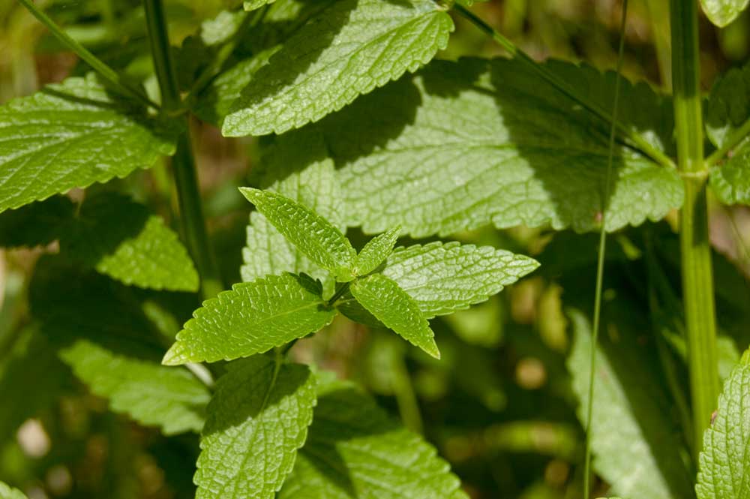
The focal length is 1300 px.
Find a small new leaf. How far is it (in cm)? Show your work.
Position in the image: (250, 320)
Opposite edges: (162, 361), (319, 296)
Apparent span = √((319 - 162)² + (361 - 296)²) = 170 px
Real span ≈ 3.1 cm
Depth = focal length × real span / apparent span = 1300 × 3.1 / 170 = 23.7 cm
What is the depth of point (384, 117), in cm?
29.2
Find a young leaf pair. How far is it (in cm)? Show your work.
Position in the image: (355, 275)
Opposite edges: (178, 335), (532, 260)
Apparent span = √((532 - 178)² + (335 - 260)²) = 362 px
Real span ≈ 6.9 cm
Depth = focal length × real span / apparent span = 1300 × 6.9 / 362 = 24.8 cm
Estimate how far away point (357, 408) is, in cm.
28.7
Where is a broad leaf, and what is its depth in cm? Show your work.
Position in the image: (496, 152)
Opposite edges: (328, 146), (667, 149)
Apparent span = √((667 - 328)² + (149 - 146)²) = 339 px
Real span ≈ 7.5 cm
Depth = focal length × real span / apparent span = 1300 × 7.5 / 339 = 28.8 cm
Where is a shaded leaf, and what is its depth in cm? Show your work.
Position in the image: (129, 244)
Opposite edges: (76, 217), (198, 279)
Apparent span = √((198 - 76)² + (279 - 217)²) = 137 px
Real span ≈ 3.0 cm
Depth = focal length × real span / apparent span = 1300 × 3.0 / 137 = 28.5 cm
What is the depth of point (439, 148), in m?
0.288
